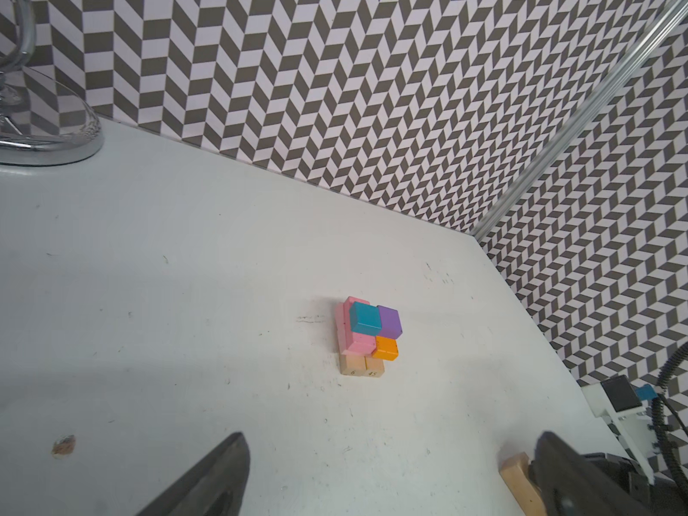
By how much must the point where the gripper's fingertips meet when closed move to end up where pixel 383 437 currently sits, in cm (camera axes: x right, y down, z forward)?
(2.8, 11.7, 19.5)

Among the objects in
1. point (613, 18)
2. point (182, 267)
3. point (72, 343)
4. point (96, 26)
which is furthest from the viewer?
point (613, 18)

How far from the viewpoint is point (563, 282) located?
673 millimetres

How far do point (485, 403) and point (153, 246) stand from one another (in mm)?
451

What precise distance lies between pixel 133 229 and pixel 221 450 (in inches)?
12.19

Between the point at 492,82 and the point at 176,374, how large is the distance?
0.675 m

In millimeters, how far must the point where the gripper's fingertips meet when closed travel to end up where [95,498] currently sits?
200

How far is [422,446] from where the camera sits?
296mm

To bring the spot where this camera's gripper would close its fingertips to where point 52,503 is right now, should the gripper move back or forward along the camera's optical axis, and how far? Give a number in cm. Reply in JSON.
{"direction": "forward", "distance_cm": 8.9}

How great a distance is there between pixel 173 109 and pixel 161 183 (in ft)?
0.430

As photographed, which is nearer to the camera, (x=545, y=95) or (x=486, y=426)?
(x=486, y=426)

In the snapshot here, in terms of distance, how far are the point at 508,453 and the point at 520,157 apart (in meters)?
0.666

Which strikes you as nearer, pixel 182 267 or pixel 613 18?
pixel 182 267

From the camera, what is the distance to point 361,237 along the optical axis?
1.731 ft

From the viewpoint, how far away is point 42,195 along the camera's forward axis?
12.26 inches

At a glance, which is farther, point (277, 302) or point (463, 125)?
point (463, 125)

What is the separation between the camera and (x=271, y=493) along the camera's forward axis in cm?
21.6

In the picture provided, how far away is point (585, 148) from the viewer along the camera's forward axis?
2.154 feet

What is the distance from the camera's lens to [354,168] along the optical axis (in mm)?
598

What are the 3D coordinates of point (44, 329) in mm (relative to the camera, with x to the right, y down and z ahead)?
(-209, 49, 236)

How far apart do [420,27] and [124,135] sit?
0.442 metres

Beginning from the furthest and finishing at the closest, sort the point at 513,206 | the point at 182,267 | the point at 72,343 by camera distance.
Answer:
the point at 513,206 > the point at 182,267 > the point at 72,343

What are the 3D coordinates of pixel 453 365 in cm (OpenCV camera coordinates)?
(16.7, 15.3, 41.0)

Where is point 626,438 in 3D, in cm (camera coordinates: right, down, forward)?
(28.3, 16.9, 23.9)

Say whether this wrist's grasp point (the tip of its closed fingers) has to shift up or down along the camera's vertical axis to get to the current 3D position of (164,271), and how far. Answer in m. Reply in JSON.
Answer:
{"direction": "up", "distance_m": 0.042}

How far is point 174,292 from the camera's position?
298 millimetres

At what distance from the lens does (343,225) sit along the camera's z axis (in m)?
0.522
